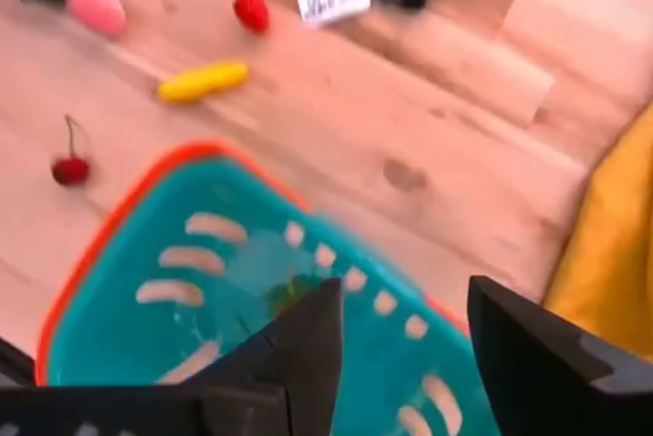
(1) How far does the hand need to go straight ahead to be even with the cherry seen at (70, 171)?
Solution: about 205 mm
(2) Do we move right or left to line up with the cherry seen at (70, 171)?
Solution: left
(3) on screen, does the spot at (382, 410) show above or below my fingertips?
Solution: below
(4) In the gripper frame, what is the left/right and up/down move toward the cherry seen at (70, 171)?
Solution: left: 227 mm, down: 20 mm
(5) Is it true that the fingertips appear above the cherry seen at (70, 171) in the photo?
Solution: no
